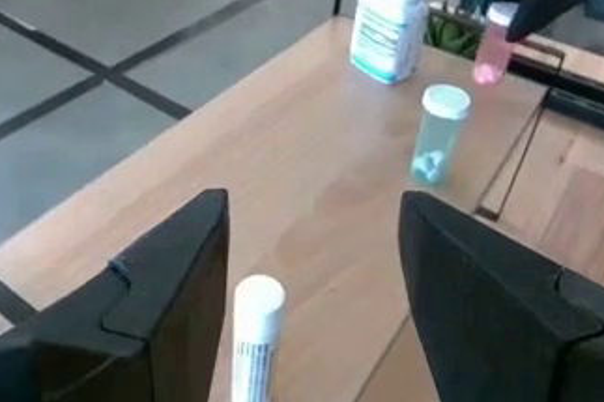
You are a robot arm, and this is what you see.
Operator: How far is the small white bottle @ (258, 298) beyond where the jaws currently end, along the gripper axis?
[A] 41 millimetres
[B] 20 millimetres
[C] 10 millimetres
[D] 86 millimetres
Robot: [D] 86 millimetres
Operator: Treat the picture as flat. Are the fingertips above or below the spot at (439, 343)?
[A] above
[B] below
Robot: [A] above
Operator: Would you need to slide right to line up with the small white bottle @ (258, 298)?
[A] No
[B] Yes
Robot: [A] No
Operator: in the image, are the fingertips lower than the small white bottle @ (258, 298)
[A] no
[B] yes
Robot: [A] no
